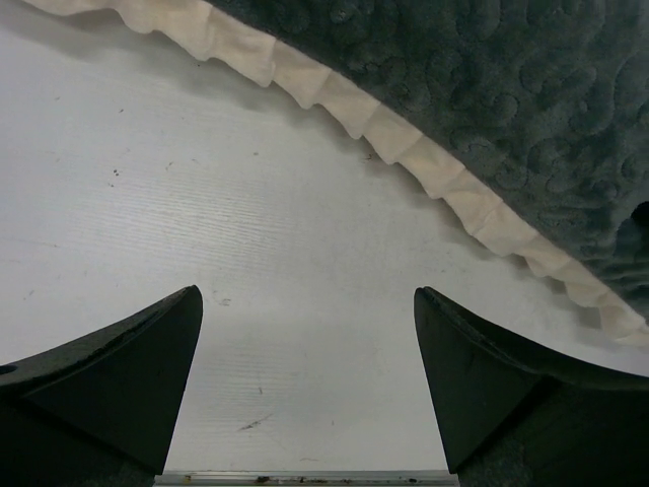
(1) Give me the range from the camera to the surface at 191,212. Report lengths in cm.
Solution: 33.0cm
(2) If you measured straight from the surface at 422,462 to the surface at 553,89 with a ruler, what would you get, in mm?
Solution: 332mm
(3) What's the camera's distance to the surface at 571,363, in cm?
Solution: 7.8cm
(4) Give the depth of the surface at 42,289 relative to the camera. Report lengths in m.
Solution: 0.297m
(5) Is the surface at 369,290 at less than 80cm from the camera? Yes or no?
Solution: Yes
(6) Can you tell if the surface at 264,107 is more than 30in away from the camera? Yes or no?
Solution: No
